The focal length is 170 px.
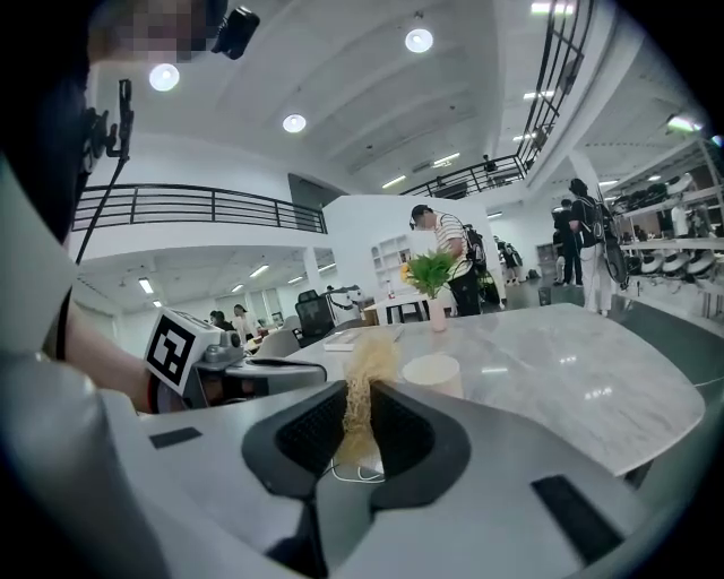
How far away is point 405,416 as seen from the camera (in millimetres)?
68

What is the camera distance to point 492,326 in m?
0.498

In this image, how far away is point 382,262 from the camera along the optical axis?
384.0cm

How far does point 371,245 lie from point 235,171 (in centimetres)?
374.3

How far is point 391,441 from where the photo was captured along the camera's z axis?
0.076 meters

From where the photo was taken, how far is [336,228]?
4.462 metres

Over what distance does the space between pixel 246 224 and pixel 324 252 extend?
86.75 inches

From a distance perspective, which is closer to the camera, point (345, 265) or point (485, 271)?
point (485, 271)

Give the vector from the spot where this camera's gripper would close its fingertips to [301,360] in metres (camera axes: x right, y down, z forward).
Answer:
(-0.236, 0.205, 0.540)

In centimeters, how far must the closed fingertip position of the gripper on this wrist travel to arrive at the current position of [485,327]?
59.5

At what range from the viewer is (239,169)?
2.975m

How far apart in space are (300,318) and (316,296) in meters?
0.420

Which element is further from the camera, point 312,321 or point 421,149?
point 421,149

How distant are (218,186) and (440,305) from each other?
4466 mm

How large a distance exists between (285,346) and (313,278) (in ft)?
9.489

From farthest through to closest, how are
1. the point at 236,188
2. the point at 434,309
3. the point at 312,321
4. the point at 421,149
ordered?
the point at 421,149
the point at 236,188
the point at 312,321
the point at 434,309

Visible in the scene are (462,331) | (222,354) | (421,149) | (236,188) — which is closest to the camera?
(222,354)

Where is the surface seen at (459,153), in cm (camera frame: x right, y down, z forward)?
(306.5, -448.0, 397.4)

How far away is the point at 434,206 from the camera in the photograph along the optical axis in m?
3.200

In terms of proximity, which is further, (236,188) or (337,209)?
(337,209)

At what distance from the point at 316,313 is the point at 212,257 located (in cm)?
252.5

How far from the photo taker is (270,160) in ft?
12.123

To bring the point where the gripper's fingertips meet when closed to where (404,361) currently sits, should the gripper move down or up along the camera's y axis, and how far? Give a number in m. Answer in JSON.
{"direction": "down", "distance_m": 0.129}

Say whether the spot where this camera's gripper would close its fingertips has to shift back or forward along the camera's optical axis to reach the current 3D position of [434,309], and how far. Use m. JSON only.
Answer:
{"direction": "forward", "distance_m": 0.498}

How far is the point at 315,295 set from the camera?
8.742 feet

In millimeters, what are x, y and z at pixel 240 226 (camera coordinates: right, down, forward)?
(-2395, -1375, 2821)

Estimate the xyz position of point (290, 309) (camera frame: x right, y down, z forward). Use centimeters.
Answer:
(-250.1, 45.7, 570.1)
